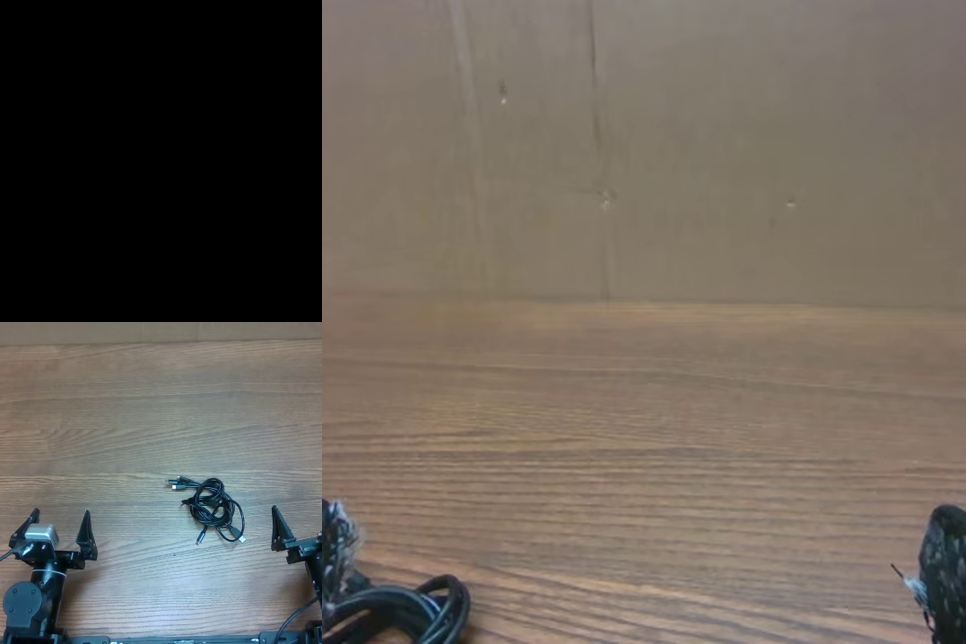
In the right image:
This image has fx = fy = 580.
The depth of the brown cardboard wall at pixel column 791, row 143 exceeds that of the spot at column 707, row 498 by 19.4 centimetres.
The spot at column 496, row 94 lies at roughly 59.1 centimetres from the camera.
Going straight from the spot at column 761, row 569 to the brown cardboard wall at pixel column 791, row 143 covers 39.6 centimetres.
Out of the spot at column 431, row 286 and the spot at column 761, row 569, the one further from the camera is the spot at column 431, row 286.
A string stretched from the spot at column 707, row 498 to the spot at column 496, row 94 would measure 45.4 centimetres.
